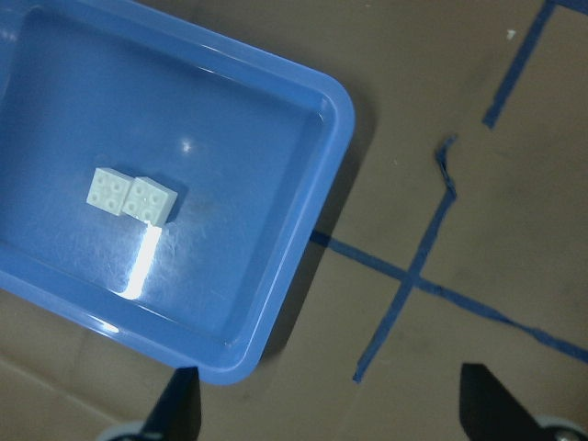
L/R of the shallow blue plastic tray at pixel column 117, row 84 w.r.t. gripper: left
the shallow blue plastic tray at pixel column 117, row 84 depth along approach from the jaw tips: 22.3 cm
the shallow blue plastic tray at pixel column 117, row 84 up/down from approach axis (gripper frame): 15.6 cm up
